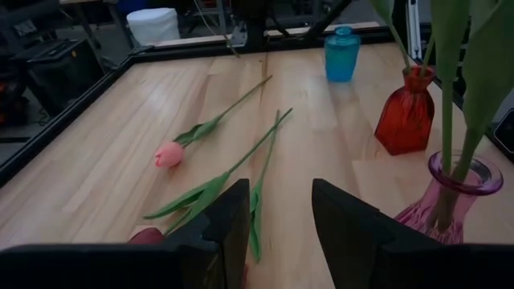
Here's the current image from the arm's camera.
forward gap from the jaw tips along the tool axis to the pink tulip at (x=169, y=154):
251 millimetres
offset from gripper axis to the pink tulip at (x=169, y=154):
139 millimetres to the left, 83 millimetres down
